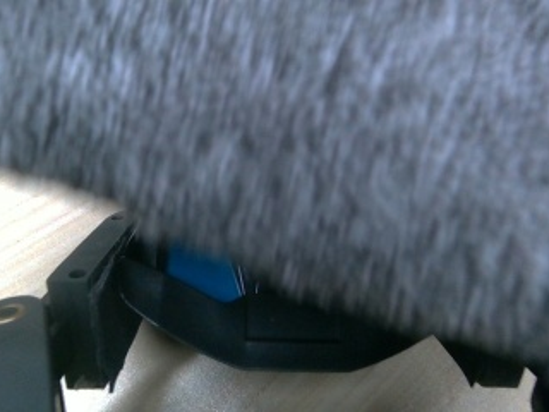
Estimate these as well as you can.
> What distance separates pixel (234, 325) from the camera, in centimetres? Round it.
It's roughly 6 centimetres from the lens.
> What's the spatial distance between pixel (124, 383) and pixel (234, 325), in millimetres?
My estimate is 47 millimetres.
